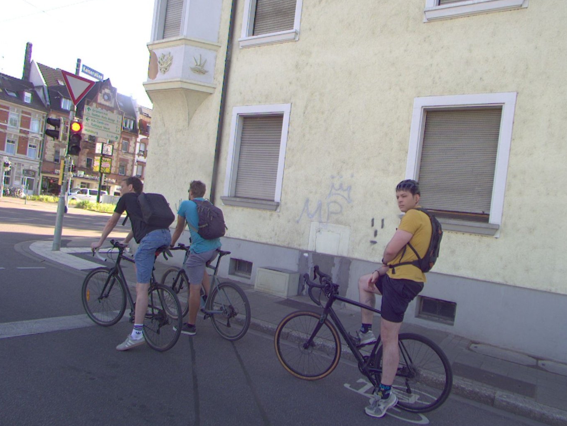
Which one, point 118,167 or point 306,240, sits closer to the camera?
point 306,240

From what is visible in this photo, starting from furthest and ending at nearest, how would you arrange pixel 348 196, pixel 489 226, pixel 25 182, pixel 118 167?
pixel 118 167, pixel 25 182, pixel 348 196, pixel 489 226

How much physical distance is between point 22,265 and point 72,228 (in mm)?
9816

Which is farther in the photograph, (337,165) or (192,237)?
(337,165)

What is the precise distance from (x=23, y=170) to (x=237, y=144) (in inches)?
2219

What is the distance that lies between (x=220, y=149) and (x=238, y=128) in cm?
61

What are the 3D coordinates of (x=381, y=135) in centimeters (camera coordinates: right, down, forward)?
(172, -130, 706)

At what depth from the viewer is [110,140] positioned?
36.9 feet

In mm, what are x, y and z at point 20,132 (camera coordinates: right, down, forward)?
(-33425, -9897, 54019)

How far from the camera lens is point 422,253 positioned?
3416 millimetres

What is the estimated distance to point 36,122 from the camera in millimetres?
56013

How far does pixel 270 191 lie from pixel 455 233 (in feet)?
12.5

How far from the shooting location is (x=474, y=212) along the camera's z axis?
6.28m

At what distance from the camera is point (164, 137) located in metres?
10.2

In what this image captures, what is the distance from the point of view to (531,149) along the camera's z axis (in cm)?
577

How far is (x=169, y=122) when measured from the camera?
1014 centimetres

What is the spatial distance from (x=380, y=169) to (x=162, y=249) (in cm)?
408

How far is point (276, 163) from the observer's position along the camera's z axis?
8.50m

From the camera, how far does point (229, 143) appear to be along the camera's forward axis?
9.01 meters

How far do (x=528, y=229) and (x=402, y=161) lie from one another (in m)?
2.16

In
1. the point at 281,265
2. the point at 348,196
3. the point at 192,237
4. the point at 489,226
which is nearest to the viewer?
the point at 192,237

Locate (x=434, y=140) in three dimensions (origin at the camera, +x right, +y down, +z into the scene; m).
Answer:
(2.52, -1.16, 6.70)

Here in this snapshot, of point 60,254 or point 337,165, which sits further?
point 60,254
